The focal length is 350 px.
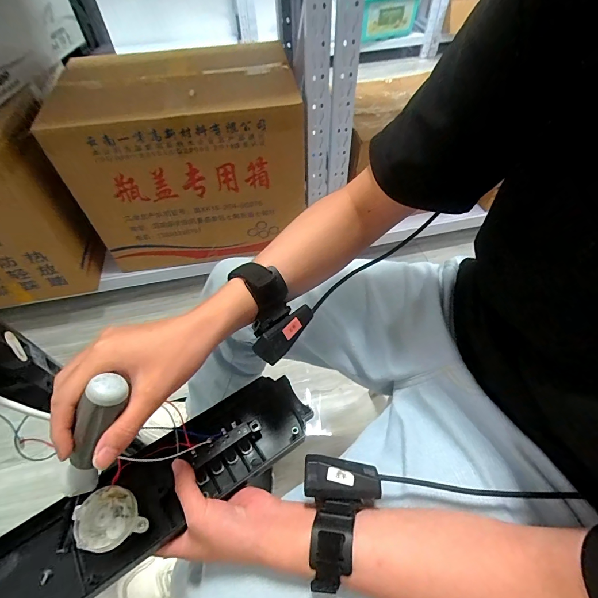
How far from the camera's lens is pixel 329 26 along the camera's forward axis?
2.180 feet

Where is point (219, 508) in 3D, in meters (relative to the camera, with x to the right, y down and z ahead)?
(-0.072, 0.189, 0.316)

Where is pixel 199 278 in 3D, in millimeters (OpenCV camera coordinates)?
(-347, -73, 1217)

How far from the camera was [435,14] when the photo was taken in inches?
80.22

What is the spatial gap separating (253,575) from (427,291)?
37.0 centimetres

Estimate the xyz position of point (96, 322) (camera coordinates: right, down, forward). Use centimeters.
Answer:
(-70.0, 8.0, 121.0)

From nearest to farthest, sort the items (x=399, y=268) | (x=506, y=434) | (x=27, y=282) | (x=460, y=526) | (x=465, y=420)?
1. (x=460, y=526)
2. (x=506, y=434)
3. (x=465, y=420)
4. (x=399, y=268)
5. (x=27, y=282)

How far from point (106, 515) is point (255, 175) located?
776 mm

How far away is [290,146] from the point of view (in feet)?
2.793

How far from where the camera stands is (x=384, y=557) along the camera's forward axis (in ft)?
0.922

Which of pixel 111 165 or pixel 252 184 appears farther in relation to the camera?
pixel 252 184

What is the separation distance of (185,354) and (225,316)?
0.149 feet

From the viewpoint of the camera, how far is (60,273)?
1034 mm

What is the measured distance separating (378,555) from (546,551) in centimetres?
12.0

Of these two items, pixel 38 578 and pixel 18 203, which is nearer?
pixel 38 578

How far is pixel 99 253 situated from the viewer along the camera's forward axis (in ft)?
3.368

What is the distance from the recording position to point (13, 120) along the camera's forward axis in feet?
3.115

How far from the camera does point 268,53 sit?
0.946m

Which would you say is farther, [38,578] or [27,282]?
[27,282]

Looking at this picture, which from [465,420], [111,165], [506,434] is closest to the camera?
[506,434]

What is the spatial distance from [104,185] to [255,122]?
15.38 inches

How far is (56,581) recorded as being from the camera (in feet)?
1.042

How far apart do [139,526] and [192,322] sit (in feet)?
0.656
